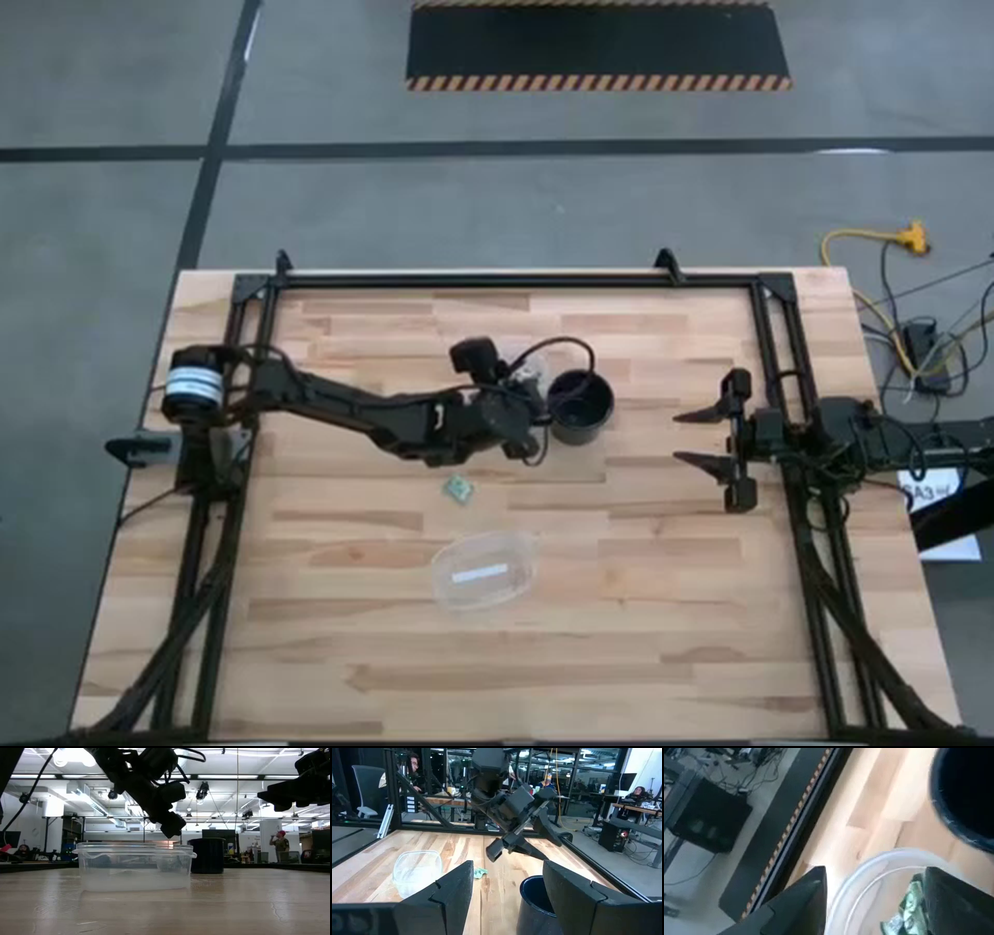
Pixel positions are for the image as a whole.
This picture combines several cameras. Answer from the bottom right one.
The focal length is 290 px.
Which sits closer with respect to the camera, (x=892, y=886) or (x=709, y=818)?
(x=892, y=886)

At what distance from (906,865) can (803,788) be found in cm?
218.2

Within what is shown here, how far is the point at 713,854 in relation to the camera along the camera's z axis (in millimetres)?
2897

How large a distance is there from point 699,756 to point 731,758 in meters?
0.513

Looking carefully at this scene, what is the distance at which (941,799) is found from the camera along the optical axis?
0.147m

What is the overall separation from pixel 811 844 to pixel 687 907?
9.046 feet

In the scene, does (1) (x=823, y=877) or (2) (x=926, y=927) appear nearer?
(1) (x=823, y=877)

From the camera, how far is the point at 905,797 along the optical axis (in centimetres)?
29.1

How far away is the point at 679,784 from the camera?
2548 millimetres

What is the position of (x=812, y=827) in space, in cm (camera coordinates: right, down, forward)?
(-2.0, -1.8, 37.7)

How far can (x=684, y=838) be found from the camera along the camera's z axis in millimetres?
2475

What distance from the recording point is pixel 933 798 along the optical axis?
150mm

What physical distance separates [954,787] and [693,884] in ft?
10.106

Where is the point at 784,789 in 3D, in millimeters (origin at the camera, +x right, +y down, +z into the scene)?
(-377, -454, 2546)

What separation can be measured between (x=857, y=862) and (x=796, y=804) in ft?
6.628

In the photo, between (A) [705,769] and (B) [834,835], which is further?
(A) [705,769]

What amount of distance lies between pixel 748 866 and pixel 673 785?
100.4 cm

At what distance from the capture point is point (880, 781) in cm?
32.9

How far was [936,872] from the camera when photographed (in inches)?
3.88

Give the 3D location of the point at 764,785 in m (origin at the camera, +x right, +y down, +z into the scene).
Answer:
(-0.628, -0.548, 2.881)

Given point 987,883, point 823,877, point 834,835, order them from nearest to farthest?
point 823,877 < point 987,883 < point 834,835

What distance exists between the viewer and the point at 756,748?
3.238 m

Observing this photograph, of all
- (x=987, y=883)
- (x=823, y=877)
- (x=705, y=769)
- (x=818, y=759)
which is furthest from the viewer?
(x=705, y=769)
